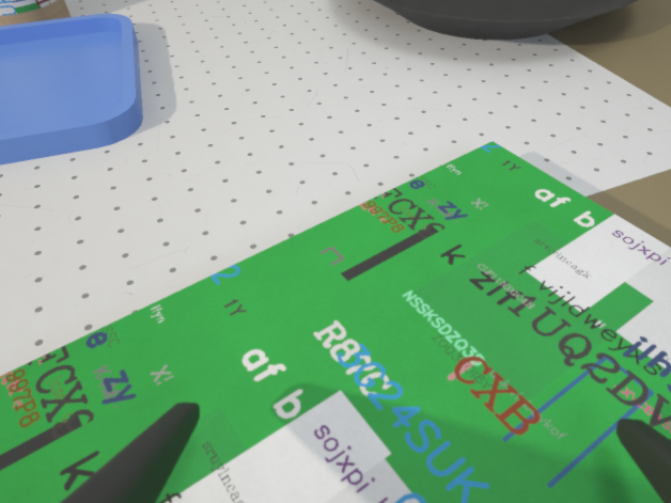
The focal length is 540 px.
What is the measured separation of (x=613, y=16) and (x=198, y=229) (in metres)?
0.287

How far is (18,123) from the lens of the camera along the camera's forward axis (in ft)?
0.826

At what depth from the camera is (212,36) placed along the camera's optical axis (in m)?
0.321

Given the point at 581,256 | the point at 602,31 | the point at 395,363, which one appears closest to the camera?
the point at 395,363

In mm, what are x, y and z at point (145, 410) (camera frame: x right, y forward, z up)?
(-44, 129, -37)

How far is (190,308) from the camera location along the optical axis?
0.151 metres

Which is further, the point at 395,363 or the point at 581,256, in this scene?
the point at 581,256

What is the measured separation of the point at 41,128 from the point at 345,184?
130 millimetres

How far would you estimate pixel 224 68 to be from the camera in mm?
290

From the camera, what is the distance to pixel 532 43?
300mm

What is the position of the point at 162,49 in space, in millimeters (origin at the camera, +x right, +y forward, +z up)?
(-97, 310, 114)

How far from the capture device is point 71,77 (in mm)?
283

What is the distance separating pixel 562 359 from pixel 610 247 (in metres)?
0.047

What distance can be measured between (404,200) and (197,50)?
0.188m

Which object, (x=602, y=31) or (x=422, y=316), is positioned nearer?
(x=422, y=316)

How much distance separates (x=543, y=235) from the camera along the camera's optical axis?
16.5cm

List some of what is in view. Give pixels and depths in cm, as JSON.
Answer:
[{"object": "tray", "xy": [20, 92], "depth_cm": 27.3}, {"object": "book", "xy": [409, 368], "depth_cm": 13.3}]

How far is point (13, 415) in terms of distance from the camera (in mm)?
130
